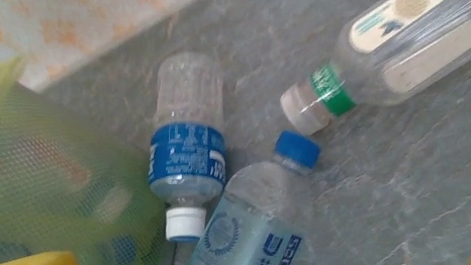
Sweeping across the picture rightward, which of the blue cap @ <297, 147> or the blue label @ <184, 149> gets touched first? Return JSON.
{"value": "the blue label"}
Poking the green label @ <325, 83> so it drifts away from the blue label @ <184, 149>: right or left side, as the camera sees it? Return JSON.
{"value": "left"}
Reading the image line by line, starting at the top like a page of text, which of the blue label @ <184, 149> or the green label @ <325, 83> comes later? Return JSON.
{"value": "the blue label"}
